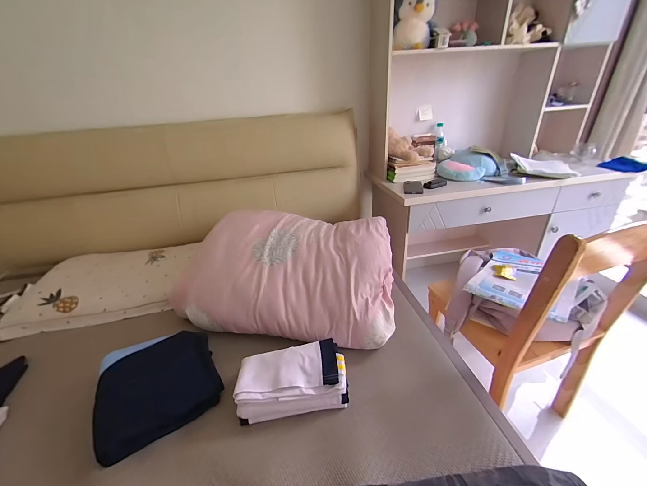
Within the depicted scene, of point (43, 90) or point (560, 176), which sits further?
point (43, 90)

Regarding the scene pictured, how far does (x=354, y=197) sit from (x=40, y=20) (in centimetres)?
194.8

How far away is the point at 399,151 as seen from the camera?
4.416 feet

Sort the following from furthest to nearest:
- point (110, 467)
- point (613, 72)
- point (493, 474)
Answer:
point (613, 72)
point (110, 467)
point (493, 474)

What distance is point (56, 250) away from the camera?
5.179 ft

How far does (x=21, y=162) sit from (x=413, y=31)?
6.677ft

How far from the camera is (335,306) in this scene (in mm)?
781

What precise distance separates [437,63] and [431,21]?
11.35 inches

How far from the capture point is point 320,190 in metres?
1.425

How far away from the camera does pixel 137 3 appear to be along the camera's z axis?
162.0cm

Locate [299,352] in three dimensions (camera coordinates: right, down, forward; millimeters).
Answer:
(-62, 279, 696)

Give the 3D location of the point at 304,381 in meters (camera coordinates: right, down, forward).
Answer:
(-0.045, 0.322, 0.632)

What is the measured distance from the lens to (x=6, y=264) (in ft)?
4.616

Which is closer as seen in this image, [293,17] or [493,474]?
[493,474]

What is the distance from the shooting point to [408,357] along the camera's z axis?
2.490 feet

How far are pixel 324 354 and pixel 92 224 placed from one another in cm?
181.6

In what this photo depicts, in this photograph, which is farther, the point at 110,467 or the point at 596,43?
the point at 596,43

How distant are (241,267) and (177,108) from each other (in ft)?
5.791

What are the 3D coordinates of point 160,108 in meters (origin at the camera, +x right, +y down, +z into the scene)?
(-1.160, -0.961, 1.940)

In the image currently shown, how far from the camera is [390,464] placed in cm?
55.0

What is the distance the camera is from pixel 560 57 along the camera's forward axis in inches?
52.71

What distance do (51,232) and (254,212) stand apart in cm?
133.0

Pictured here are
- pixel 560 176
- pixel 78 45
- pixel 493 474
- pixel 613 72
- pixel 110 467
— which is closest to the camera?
pixel 493 474
